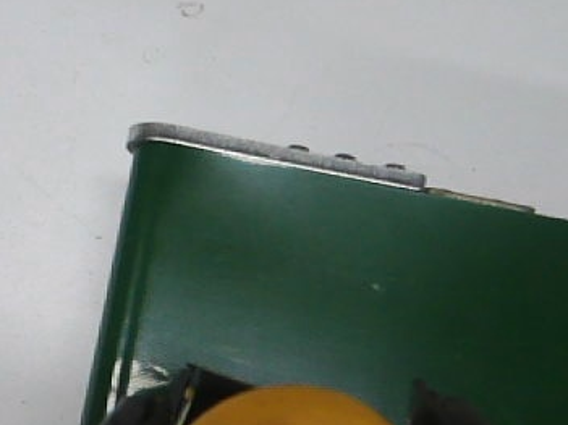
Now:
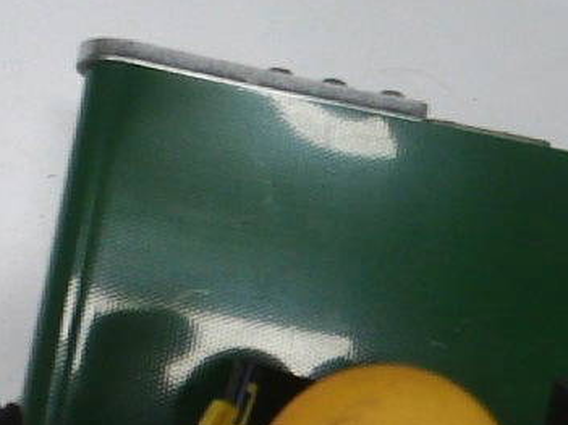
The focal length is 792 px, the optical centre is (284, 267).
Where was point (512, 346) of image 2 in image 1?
[501, 386]
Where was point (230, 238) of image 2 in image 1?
[255, 291]
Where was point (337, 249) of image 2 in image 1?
[347, 301]
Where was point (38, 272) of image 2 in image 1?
[85, 322]
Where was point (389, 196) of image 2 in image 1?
[391, 255]
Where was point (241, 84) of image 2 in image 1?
[265, 159]
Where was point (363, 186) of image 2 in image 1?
[369, 247]
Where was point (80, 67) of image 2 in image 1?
[129, 146]
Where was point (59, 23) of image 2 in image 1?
[107, 106]
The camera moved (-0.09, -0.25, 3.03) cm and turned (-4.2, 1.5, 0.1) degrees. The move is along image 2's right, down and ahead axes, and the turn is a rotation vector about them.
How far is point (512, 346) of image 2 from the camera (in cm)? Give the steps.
Match in image 1: (501, 386)
Lens distortion: small
Without the rotation = (501, 386) rotated by (4.2, -1.5, -0.1) degrees = (477, 326)
Parallax in x = 477 - 512 = -35 px
Pixels from centre = 477 - 284 = 193 px
Depth = (focal length * move right - pixels from centre * move ahead) / parallax = (792 * (-0.09) - 193 * 3.03) / (-35) = (-71.28 - 584.79) / (-35) = -656.07 / (-35) = 18.7 cm
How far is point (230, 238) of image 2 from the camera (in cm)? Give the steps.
Match in image 1: (255, 291)
Lens distortion: small
Without the rotation = (255, 291) rotated by (4.2, -1.5, -0.1) degrees = (234, 233)
Parallax in y = 233 - 238 = -5 px, too small to triangulate
Depth: about 17.9 cm
